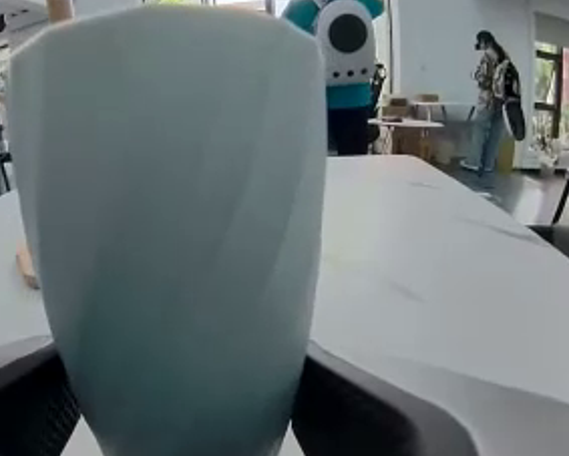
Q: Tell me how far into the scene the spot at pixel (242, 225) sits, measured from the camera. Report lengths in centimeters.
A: 5.8
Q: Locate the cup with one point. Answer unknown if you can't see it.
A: (169, 256)
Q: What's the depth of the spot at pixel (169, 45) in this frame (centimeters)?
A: 4.3
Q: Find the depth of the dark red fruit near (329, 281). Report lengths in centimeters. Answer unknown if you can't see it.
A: unknown
